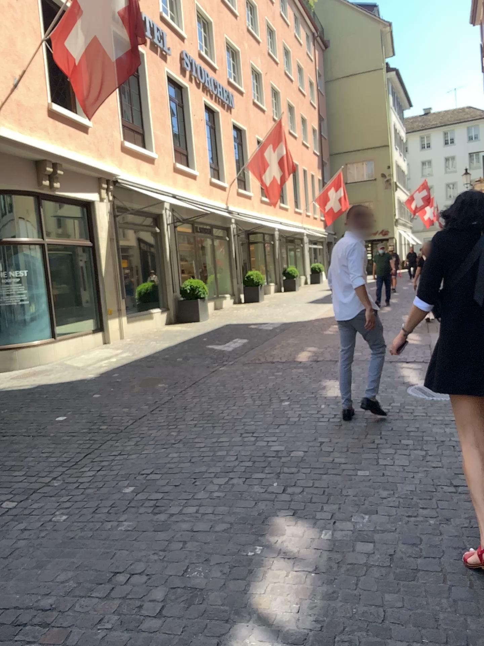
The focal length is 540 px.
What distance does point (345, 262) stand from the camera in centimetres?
427

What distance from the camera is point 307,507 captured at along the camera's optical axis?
2.97 metres

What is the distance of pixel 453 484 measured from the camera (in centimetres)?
316

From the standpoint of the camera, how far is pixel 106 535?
286 centimetres

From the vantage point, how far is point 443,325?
242cm

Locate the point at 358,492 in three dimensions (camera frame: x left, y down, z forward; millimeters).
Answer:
(-665, 988, 3123)

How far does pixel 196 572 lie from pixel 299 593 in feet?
1.57

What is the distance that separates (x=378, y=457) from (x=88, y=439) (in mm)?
2474

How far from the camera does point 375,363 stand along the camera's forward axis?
4379 mm

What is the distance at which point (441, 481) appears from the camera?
3.19m

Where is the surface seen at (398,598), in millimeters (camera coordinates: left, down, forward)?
(-619, 1102, 2152)

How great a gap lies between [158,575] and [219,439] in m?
1.90

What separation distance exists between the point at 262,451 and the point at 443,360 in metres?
1.86

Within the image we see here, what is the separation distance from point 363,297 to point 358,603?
2.64 meters

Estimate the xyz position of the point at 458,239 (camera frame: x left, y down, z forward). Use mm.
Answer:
(-971, -366, 2430)

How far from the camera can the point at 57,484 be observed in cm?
369

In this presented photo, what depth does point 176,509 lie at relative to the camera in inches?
121
